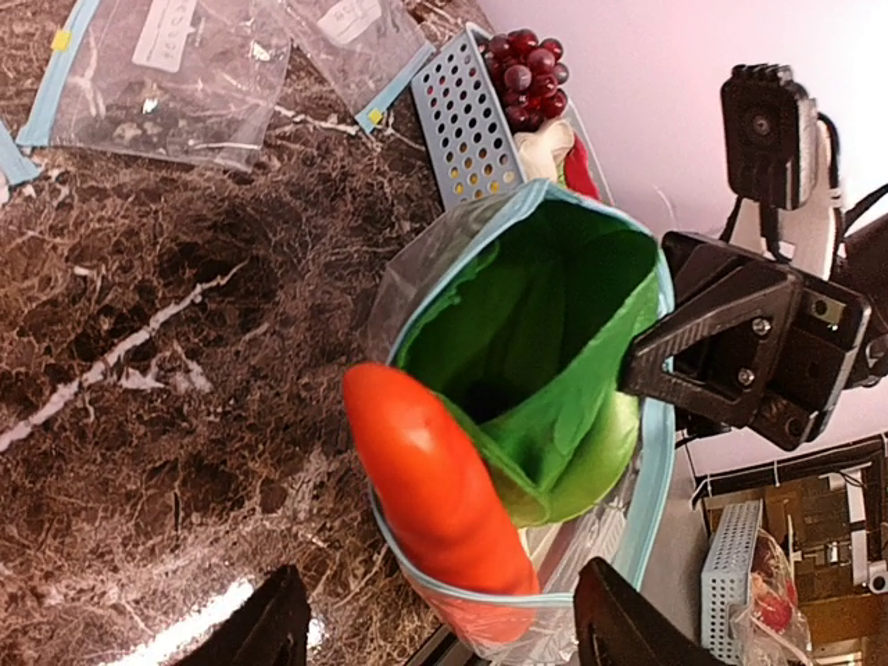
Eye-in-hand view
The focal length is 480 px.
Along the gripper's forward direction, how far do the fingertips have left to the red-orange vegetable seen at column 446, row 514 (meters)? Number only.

0.007

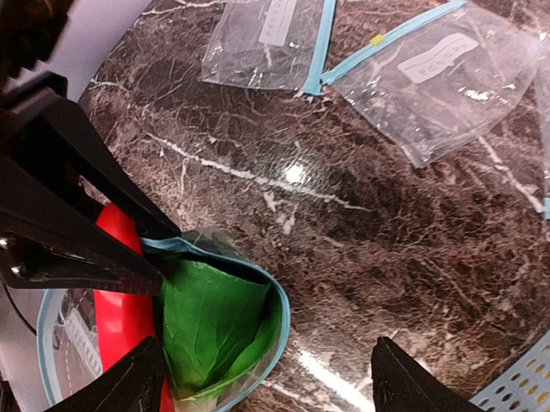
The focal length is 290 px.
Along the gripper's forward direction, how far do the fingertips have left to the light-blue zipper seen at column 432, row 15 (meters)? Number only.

0.232

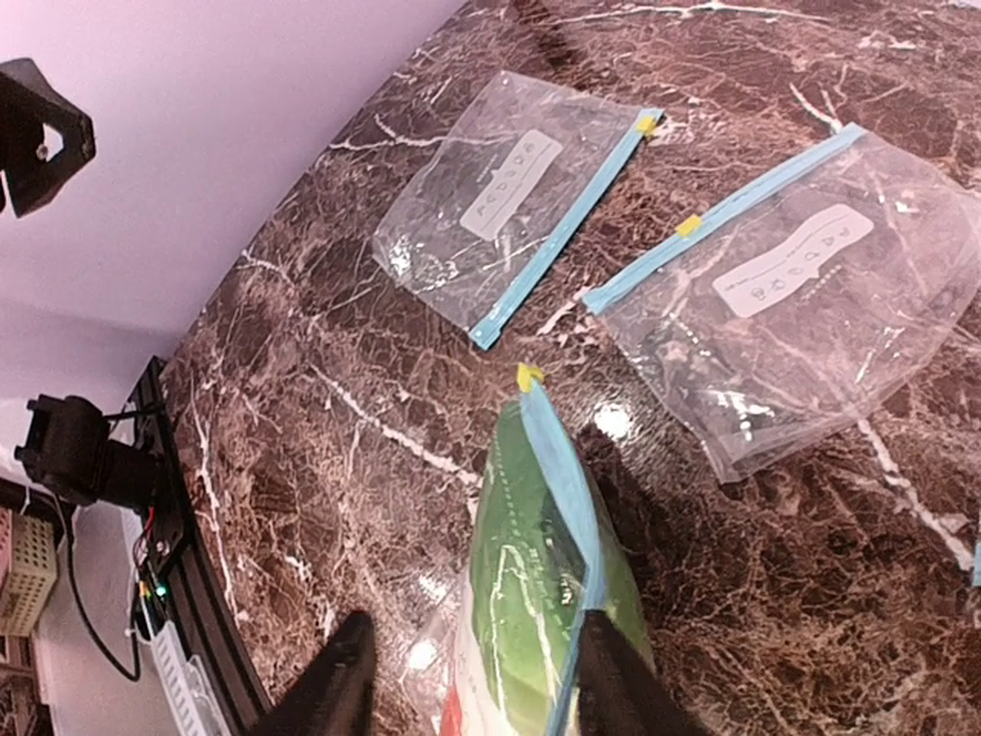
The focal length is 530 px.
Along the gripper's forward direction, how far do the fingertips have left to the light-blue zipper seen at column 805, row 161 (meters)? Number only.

0.203

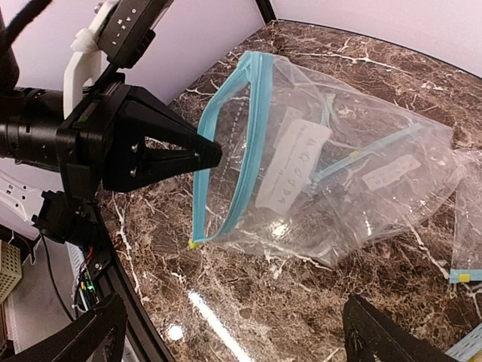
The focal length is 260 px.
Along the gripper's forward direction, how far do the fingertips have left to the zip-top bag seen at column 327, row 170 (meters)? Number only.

0.264

